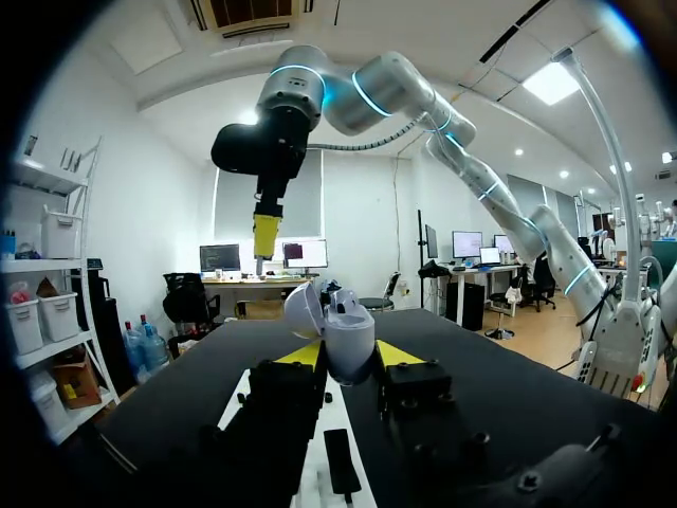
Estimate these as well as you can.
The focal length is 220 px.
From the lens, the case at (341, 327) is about 0.101 m away.
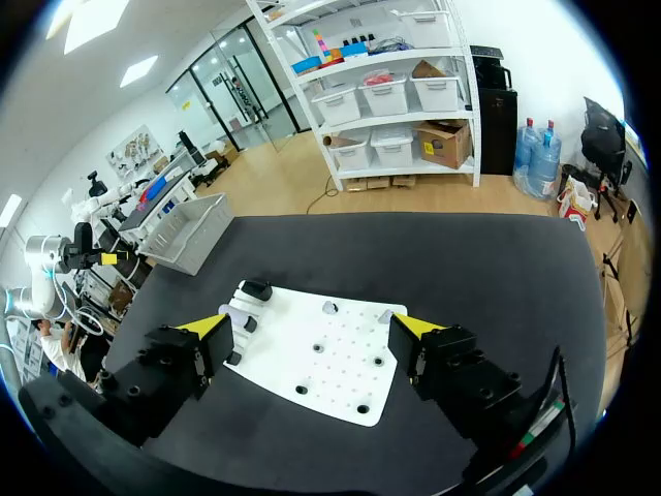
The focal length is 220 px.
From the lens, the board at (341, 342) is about 0.256 m away.
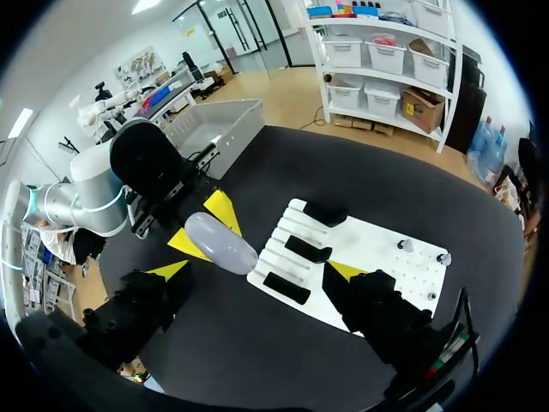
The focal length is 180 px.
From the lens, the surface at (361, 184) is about 0.290 m away.
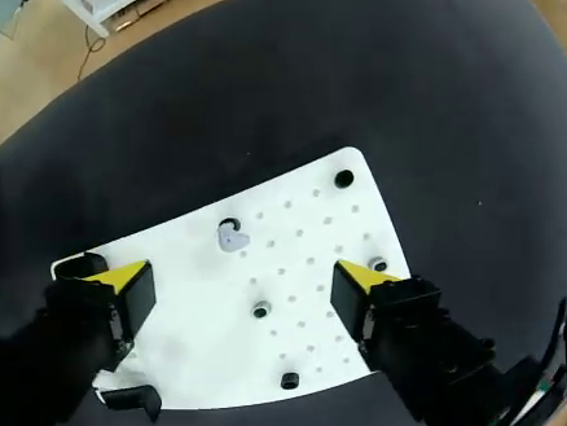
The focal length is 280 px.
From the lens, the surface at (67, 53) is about 1.118 m away.
